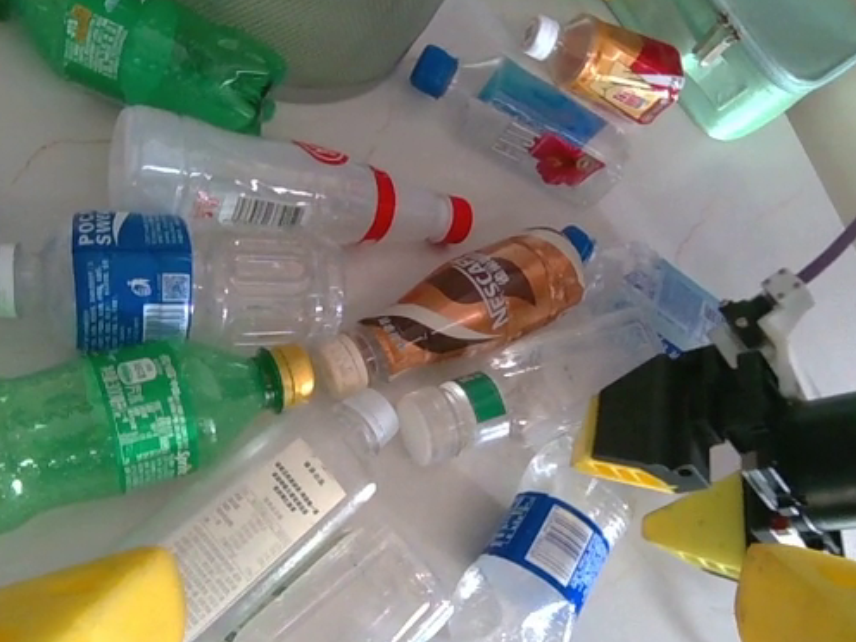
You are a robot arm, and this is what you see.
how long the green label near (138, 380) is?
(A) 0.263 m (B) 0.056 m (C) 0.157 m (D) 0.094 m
B
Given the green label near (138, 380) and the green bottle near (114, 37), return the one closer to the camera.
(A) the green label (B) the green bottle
A
